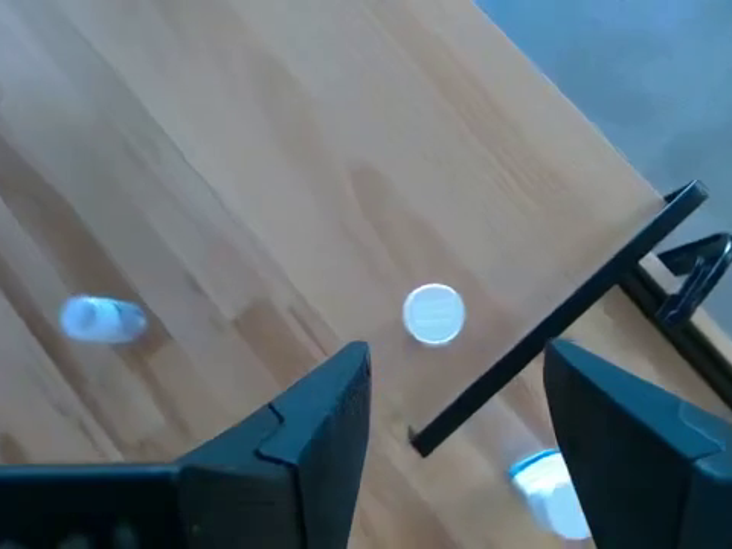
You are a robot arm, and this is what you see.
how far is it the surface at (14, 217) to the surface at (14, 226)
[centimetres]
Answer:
0.8 centimetres
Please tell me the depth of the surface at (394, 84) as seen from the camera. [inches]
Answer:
11.7 inches
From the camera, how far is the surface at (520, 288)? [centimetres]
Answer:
27.1 centimetres
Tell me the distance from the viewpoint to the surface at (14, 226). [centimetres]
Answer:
45.5 centimetres
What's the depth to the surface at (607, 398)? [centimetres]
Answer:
7.4 centimetres
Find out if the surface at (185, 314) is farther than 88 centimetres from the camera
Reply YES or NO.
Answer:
NO
